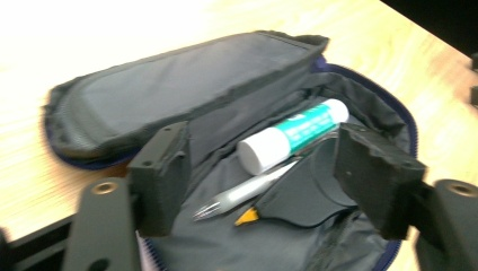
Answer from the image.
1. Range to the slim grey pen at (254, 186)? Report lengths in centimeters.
about 16.4 centimeters
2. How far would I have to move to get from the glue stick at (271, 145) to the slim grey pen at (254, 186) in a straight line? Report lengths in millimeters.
about 30 millimeters
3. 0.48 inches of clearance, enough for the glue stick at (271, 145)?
no
